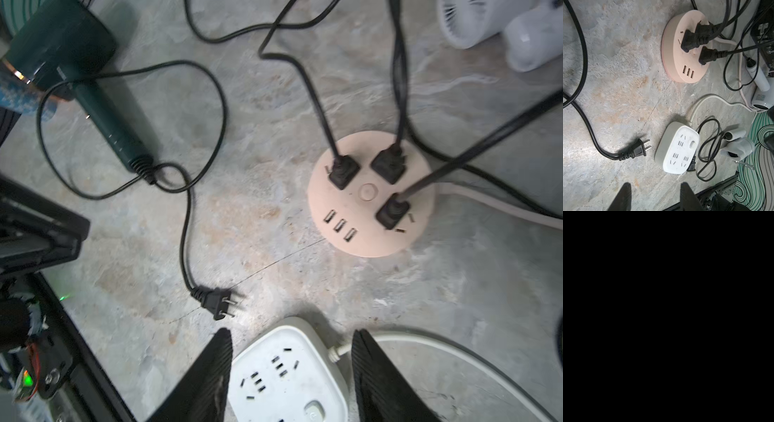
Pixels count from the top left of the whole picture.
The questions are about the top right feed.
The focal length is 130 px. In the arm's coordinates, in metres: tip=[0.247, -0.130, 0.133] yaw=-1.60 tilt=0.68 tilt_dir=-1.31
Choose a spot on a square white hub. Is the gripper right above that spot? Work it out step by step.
Square white hub: at (677, 149)
Where the gripper would land: (601, 129)
Error right in the image ≈ 0.133 m
Error up in the image ≈ -0.067 m
Image right, in the arm's axes = (cos(yaw), sin(yaw)) = (cos(-1.60), sin(-1.60)) = (-0.029, -1.000)
Image up, in the arm's axes = (-sin(yaw), cos(yaw)) = (1.000, -0.029)
Move = error right × image right + error up × image up = 0.133 × (-0.029, -1.000) + (-0.067) × (1.000, -0.029) = (-0.071, -0.131) m
New position = tip + move = (0.247, -0.130) + (-0.071, -0.131) = (0.176, -0.261) m
Length of the move = √((-0.071)² + (-0.131)²) = 0.149 m
Lined up (within 0.02 m)? 0.149 ≥ 0.02, so no
